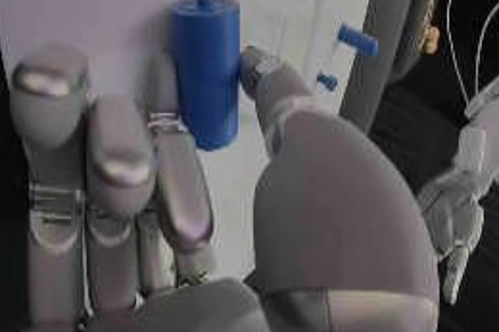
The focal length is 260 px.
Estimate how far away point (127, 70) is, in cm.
11.5
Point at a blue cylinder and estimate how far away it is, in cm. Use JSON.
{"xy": [206, 27], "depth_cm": 10.8}
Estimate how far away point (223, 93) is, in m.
0.125
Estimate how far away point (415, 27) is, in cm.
110.9
